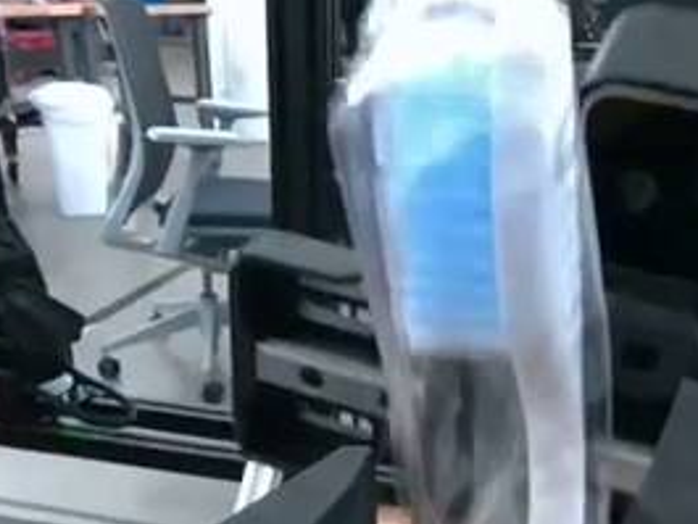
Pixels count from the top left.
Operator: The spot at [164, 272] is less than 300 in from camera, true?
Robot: Yes
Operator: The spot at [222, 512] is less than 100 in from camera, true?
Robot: Yes
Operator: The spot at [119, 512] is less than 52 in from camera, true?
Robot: No
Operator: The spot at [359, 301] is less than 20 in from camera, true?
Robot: Yes
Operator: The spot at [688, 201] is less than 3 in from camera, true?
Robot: No
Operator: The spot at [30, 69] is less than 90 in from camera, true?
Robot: No
